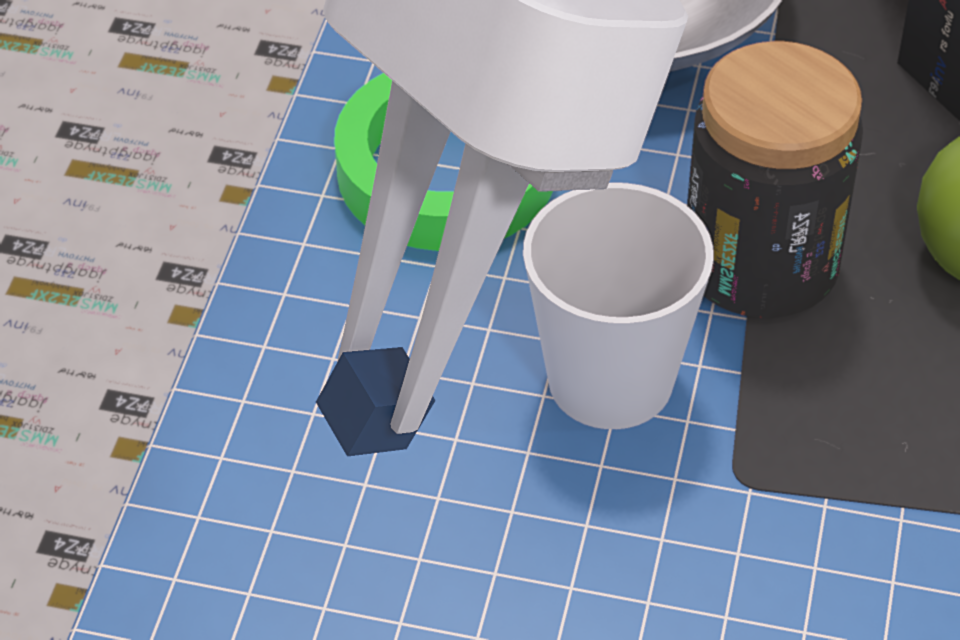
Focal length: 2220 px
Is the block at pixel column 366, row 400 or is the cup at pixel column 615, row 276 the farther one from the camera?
The cup.
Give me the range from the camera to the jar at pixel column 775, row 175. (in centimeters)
94.4 cm.
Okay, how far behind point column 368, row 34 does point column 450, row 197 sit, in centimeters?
46.5 cm.
